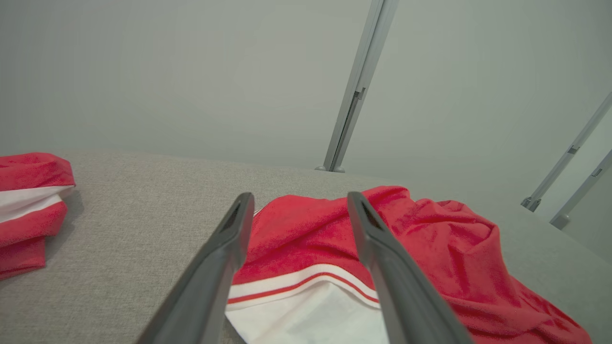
Give me the depth of point (x=261, y=86). Measure in centimetres. Round it. Reply in plain English.
Answer:
59 cm.
Can you measure point (x=453, y=170) to point (x=261, y=86), in centimetres? Round it. Reply in plain English.
Answer:
It's about 75 cm.
how far point (x=327, y=161) from point (x=358, y=303)
Measure in centimetres. Round it. Reply in plain English.
Answer:
That's roughly 58 cm.
From this vantage point, how far off is point (x=363, y=77), in centimetres? Round it. Reply in plain English.
Answer:
Estimated at 64 cm.
Could you figure out which of point (x=358, y=303) and point (x=531, y=233) is farther away? Reply in plain English.
Answer:
It would be point (x=531, y=233).
How far does point (x=327, y=161) lie from the point of view of this shot, in centimetres? Round it. Reply in plain English.
Answer:
Roughly 74 cm from the viewpoint.
Can you tell how far point (x=332, y=131) is from the camera, in centimetres? Round it. Reply in plain English.
Answer:
It's about 69 cm away.
